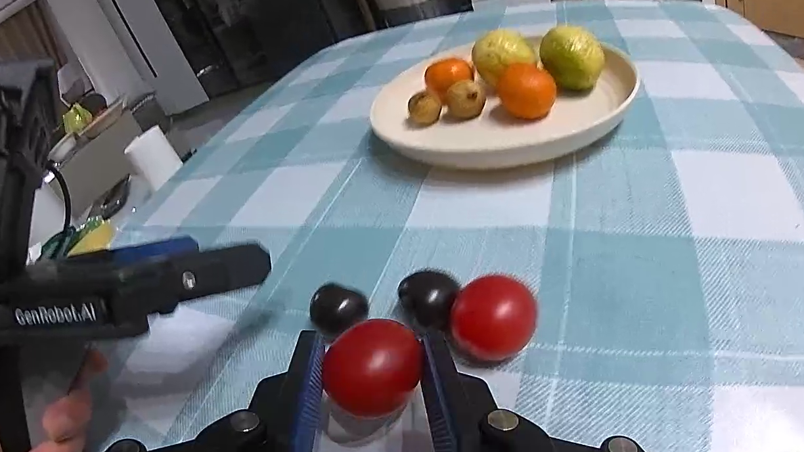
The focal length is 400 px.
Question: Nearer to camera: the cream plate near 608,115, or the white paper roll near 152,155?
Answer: the cream plate

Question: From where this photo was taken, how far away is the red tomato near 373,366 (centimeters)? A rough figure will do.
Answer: about 11cm

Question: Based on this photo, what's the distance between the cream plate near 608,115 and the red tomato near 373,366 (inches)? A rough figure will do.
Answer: about 7in

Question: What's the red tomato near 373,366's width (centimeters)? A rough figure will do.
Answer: about 3cm

